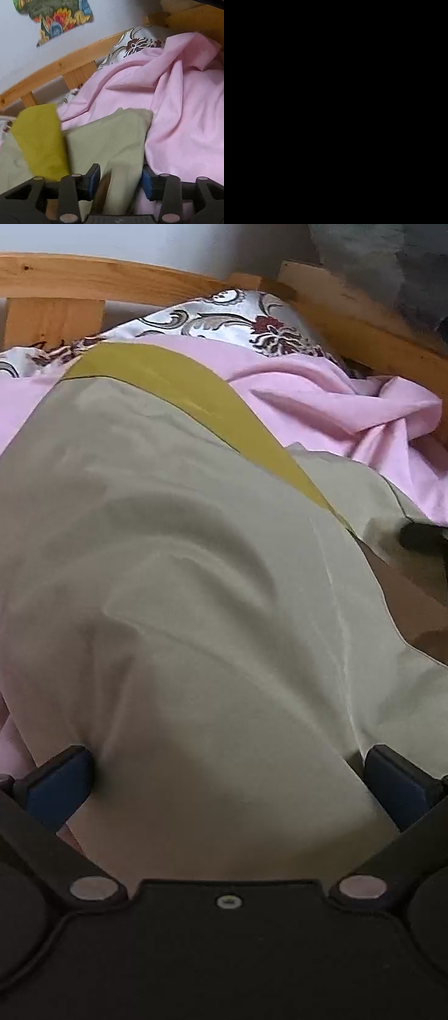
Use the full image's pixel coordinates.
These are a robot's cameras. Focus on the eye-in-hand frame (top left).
Q: What is the distance between the camera and the spot at pixel (27, 32)? Round it.
A: 57 cm
Q: If I drew a straight line from the spot at pixel (114, 123) to the spot at pixel (103, 56), how long would it be? Round it.
A: 38 cm
Q: Determine whether the spot at pixel (114, 123) or the spot at pixel (58, 98) is closer to the camera.
A: The spot at pixel (114, 123)
Q: depth of the spot at pixel (182, 165)
Round it.
A: 14 cm
